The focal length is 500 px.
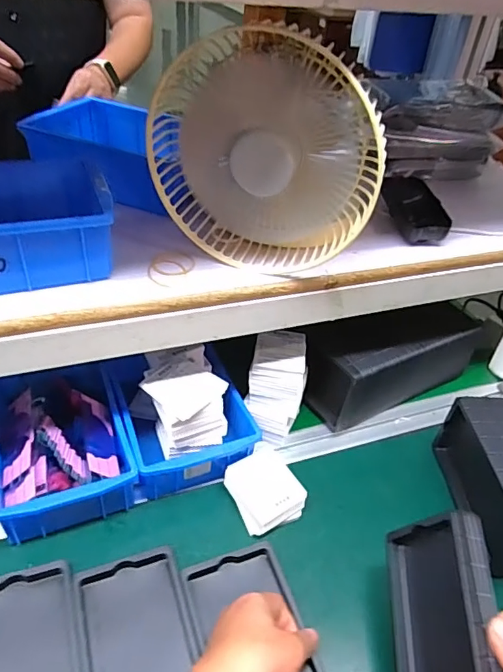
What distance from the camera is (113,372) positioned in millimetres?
577

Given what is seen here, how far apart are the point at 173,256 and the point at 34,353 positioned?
0.501 feet

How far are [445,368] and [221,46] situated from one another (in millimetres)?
490

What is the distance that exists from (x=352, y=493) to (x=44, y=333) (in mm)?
368

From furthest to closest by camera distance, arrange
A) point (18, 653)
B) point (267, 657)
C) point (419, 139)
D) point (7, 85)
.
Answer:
point (7, 85), point (419, 139), point (18, 653), point (267, 657)

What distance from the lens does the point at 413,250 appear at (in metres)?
0.513

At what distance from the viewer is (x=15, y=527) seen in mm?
465

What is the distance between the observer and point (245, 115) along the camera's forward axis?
1.420ft

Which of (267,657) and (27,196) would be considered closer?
(267,657)

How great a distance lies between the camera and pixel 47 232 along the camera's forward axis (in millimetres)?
384

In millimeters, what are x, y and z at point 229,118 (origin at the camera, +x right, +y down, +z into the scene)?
(-19, -190, 434)

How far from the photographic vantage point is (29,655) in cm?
40.1

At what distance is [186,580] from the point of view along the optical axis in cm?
45.7

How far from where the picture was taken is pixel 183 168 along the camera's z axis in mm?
447

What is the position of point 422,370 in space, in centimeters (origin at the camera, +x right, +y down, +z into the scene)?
(22.6, 4.5, 65.4)

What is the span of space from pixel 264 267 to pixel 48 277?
0.190 meters

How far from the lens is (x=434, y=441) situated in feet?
1.987

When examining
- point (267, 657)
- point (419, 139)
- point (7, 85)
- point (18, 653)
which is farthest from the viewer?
point (7, 85)

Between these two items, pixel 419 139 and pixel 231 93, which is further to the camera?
pixel 419 139

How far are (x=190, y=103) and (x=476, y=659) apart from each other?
1.524ft

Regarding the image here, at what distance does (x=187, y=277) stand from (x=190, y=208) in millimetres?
72

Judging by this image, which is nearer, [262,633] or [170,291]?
[262,633]

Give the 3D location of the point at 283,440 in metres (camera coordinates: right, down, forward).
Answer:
(0.038, 0.125, 0.591)
